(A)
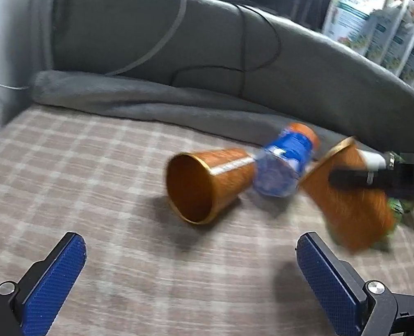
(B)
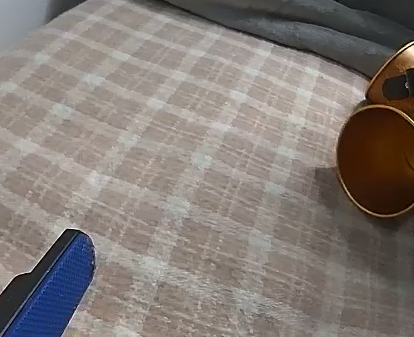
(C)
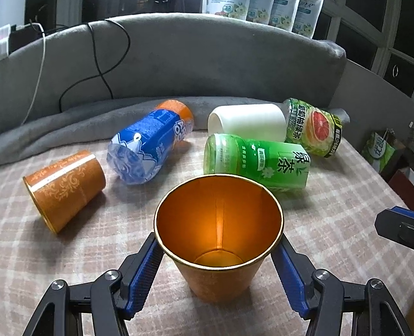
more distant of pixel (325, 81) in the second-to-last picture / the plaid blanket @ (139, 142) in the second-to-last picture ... Pixel (325, 81) in the second-to-last picture.
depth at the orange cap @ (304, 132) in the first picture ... 34.7cm.
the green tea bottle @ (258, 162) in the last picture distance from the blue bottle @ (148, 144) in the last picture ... 11.5cm.
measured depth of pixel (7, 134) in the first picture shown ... 26.8cm.
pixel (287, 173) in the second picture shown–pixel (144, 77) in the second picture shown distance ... 12.5cm.
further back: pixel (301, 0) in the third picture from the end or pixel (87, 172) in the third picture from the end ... Pixel (301, 0) in the third picture from the end.
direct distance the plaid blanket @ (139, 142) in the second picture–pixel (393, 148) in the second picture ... 17.8cm.
